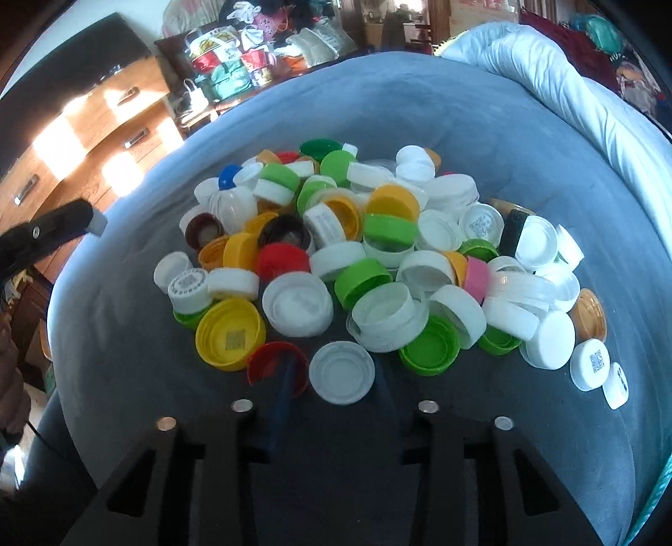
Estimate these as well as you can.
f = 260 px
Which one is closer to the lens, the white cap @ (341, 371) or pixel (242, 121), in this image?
The white cap @ (341, 371).
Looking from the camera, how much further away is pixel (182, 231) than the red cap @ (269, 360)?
0.067 m.
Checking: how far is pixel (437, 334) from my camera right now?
0.110 m.
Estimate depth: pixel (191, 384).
0.122 m.
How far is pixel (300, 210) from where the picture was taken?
0.161 m.
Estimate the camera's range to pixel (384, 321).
0.109 m.
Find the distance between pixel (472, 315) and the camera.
0.101 m.
